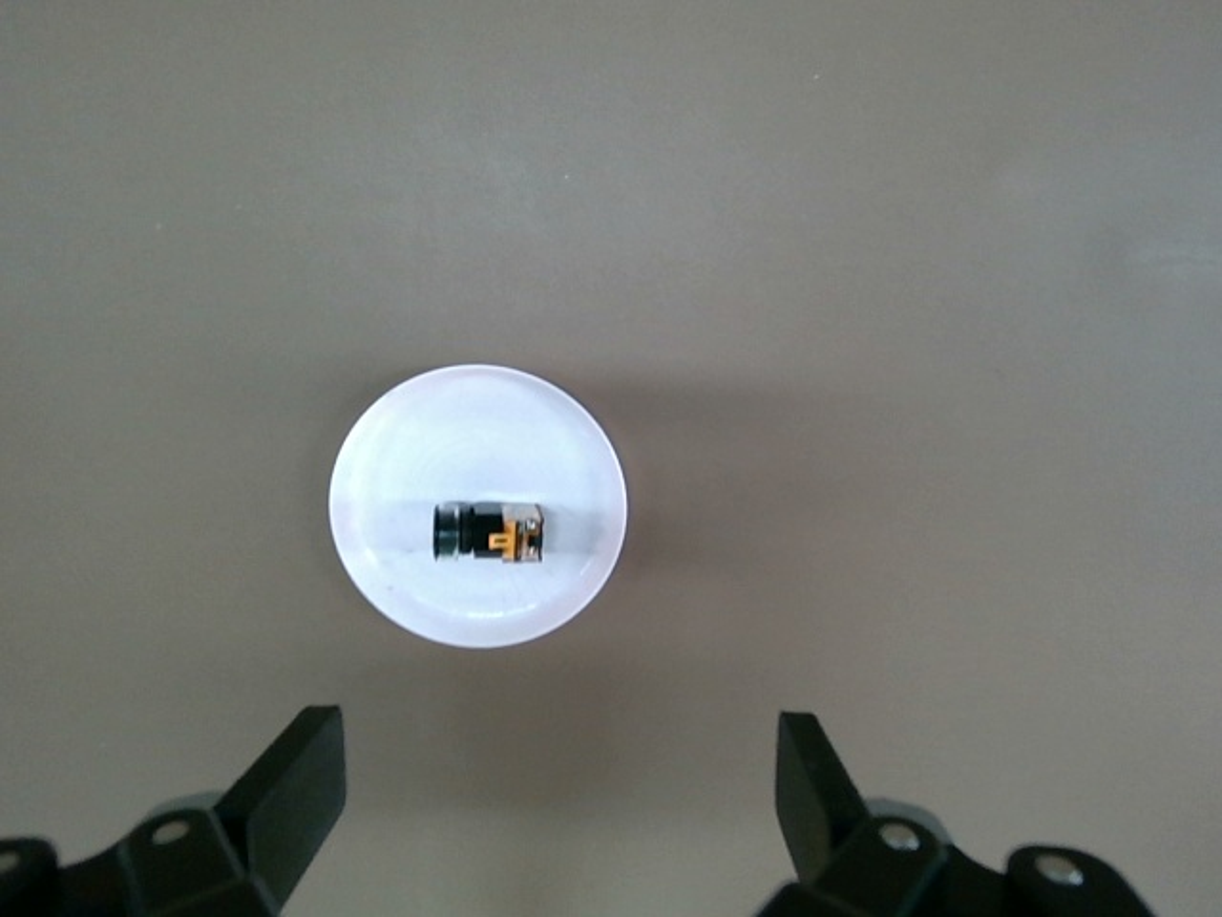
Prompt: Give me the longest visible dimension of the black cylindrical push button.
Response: 66 millimetres.

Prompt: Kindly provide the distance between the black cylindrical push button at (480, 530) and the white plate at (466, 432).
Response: 63 millimetres.

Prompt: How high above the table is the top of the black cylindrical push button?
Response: 38 millimetres.

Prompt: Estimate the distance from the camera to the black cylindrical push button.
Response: 450 millimetres.

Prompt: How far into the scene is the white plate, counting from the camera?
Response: 467 millimetres.

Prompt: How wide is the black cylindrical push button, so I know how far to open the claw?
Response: 34 millimetres.

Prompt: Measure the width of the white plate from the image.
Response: 183 millimetres.

